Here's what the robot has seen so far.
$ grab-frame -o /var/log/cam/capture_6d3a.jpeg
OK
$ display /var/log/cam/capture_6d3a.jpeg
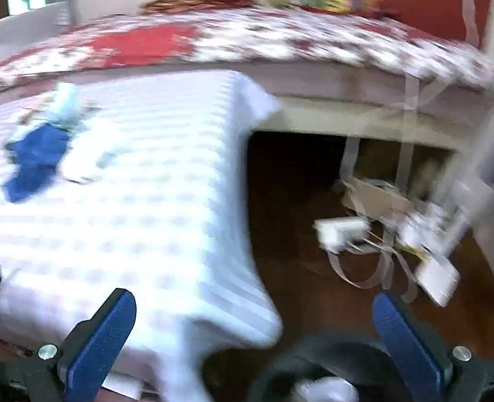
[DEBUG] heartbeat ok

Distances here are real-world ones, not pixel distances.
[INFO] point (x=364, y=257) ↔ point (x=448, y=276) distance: 10.4 inches.
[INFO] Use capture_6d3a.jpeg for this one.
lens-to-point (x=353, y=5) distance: 40.5 inches.
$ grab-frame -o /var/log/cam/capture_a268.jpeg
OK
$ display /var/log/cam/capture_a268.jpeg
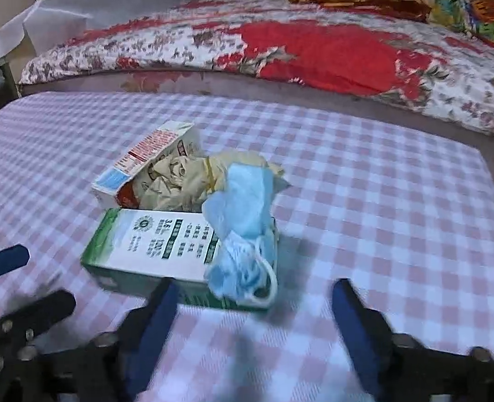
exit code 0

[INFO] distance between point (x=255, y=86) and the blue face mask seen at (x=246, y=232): 13.4 inches.
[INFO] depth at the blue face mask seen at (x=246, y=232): 5.4 inches.
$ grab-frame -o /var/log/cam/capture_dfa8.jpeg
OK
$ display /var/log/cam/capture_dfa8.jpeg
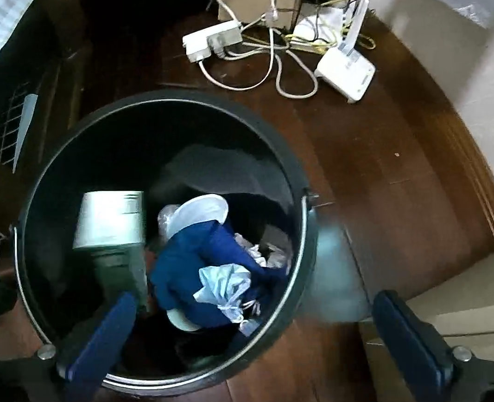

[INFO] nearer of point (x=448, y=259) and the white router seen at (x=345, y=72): Point (x=448, y=259).
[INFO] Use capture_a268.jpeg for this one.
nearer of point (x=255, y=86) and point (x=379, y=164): Point (x=379, y=164).
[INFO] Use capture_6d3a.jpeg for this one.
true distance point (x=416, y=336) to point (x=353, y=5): 55.9 inches.
